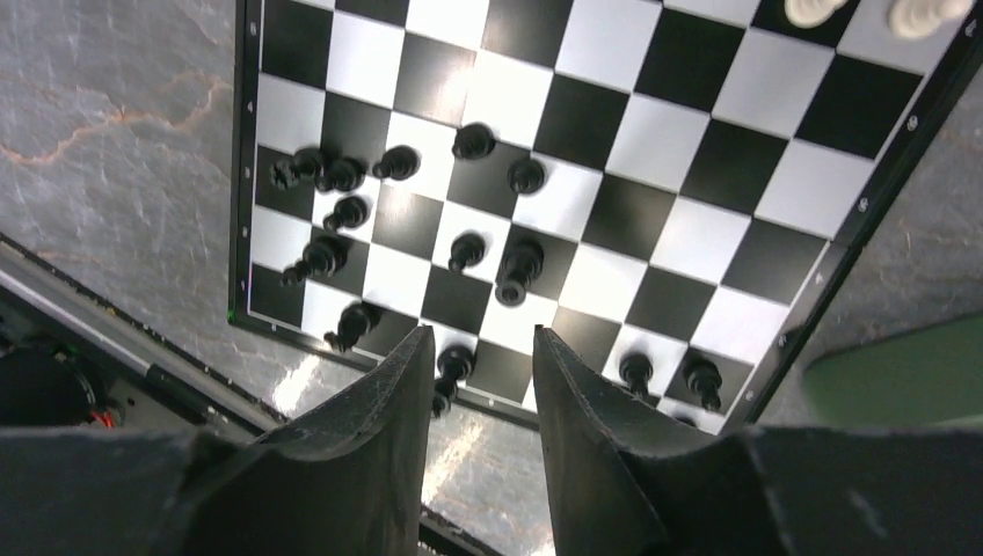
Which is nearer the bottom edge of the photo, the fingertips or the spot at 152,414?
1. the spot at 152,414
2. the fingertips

1

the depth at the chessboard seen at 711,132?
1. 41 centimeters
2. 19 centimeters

2

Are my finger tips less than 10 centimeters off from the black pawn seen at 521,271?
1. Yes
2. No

1

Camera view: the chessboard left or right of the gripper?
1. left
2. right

2

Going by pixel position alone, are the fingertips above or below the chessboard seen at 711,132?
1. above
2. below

2

